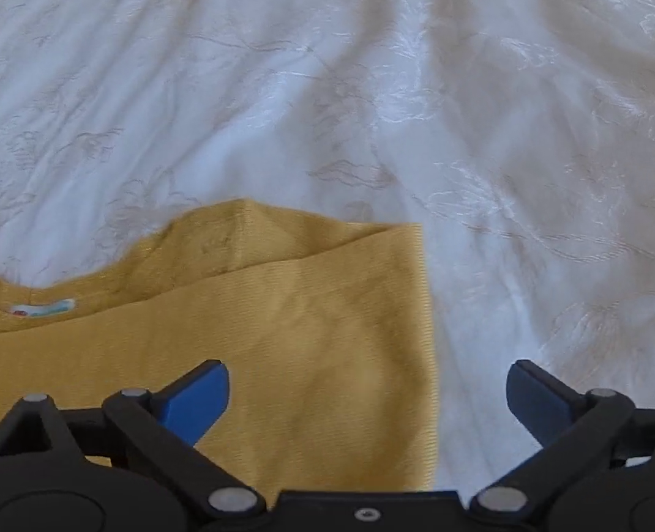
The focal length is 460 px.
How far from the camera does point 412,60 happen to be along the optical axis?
285mm

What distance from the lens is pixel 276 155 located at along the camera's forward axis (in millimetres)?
265

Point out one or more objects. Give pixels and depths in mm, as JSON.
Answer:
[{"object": "neck label", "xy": [43, 308], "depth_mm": 250}]

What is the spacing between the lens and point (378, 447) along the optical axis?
0.599 ft

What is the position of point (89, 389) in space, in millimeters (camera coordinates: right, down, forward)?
(-131, 67, 219)

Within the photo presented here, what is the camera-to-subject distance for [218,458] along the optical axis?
0.640ft

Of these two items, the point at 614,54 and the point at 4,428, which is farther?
the point at 614,54

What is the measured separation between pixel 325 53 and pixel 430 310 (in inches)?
8.15

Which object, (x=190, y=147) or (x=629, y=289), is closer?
(x=629, y=289)

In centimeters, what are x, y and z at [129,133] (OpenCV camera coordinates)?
(-14.6, -9.5, 30.1)

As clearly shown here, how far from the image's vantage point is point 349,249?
218 mm

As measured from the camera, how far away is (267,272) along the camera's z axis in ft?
0.725

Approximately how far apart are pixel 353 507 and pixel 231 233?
7.43 inches

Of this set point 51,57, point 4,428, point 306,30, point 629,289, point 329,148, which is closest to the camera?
point 4,428

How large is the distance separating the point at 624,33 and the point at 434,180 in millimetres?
199

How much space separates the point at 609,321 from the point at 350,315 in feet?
0.399

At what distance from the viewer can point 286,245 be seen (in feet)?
0.750

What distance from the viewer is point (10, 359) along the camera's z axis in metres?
0.233
